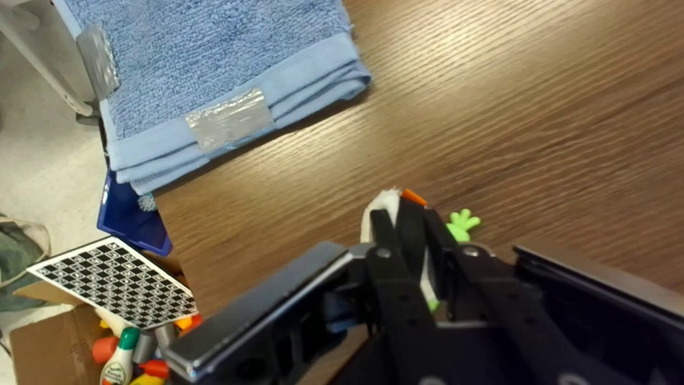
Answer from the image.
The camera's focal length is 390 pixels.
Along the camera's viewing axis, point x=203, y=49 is 23.9 centimeters out.
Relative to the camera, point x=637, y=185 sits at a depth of 22.6 centimeters.
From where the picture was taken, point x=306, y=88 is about 23.3 centimeters away.
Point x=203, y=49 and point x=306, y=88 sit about 6.9 centimeters from each other.
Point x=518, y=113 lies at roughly 23.5 centimeters from the camera.
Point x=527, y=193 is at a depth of 23.4 centimeters.
